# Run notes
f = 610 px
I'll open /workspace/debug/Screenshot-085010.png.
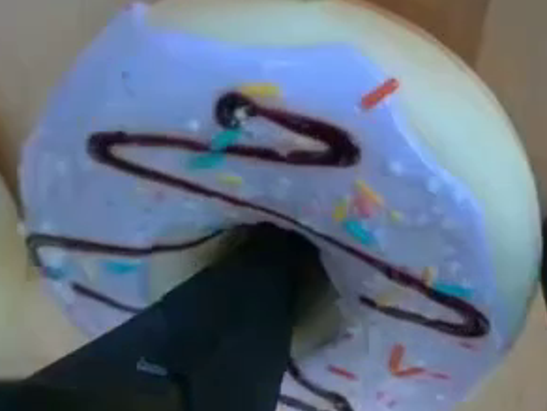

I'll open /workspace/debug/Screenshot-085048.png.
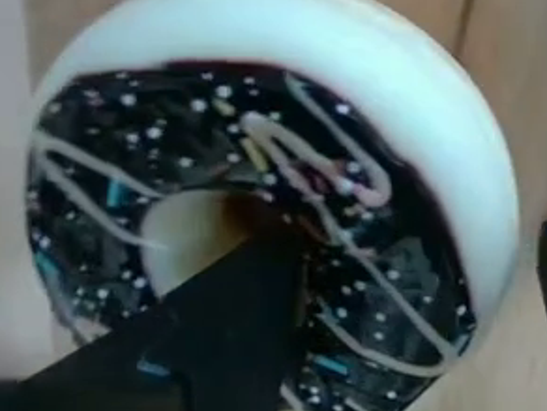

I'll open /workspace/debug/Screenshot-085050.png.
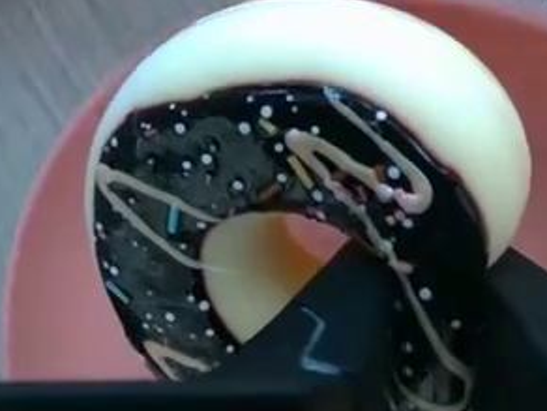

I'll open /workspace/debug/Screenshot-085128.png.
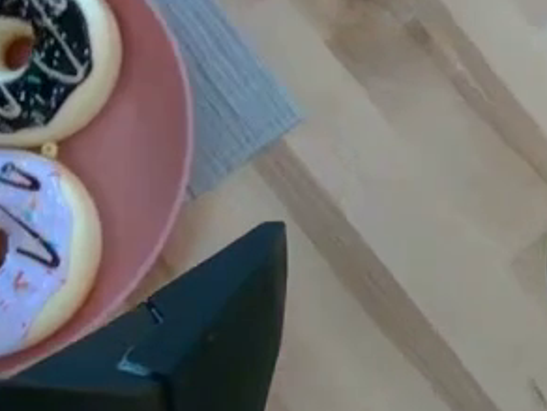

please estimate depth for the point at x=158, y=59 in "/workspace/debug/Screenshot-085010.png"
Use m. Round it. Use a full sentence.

The depth of the point at x=158, y=59 in "/workspace/debug/Screenshot-085010.png" is 0.08m.

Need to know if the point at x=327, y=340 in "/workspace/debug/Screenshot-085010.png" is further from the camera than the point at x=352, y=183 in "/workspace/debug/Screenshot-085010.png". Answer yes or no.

yes

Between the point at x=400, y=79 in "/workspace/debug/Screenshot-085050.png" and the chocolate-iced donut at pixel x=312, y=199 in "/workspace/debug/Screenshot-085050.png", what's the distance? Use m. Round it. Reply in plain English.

Straight-line distance, the point at x=400, y=79 in "/workspace/debug/Screenshot-085050.png" to the chocolate-iced donut at pixel x=312, y=199 in "/workspace/debug/Screenshot-085050.png": 0.02m.

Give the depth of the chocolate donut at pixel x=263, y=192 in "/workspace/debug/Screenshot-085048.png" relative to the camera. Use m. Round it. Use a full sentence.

The camera sees the chocolate donut at pixel x=263, y=192 in "/workspace/debug/Screenshot-085048.png" at a depth of 0.09m.

